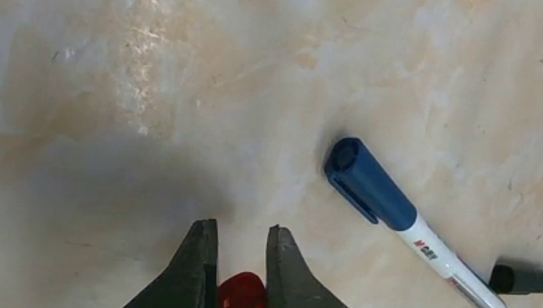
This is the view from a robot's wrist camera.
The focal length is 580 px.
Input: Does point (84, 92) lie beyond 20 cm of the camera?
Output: nope
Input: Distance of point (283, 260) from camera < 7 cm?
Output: nope
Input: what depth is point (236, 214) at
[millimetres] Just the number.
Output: 159
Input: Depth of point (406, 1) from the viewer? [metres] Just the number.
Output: 0.168
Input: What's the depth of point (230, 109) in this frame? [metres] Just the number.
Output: 0.146
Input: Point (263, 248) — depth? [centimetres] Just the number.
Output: 16.9
